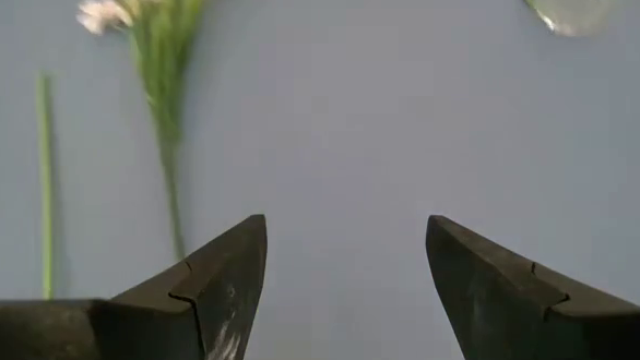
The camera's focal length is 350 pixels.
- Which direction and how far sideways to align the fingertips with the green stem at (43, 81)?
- left 25.4 centimeters
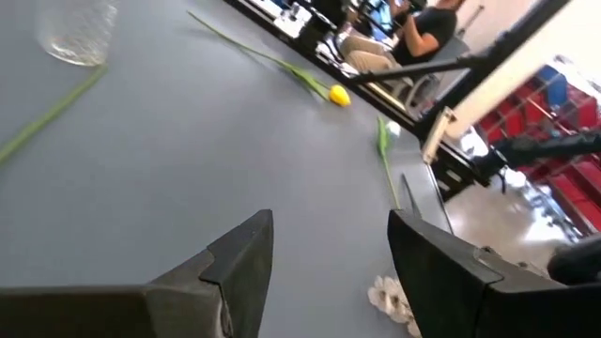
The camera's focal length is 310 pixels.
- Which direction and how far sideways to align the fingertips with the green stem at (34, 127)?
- left 22.0 centimeters
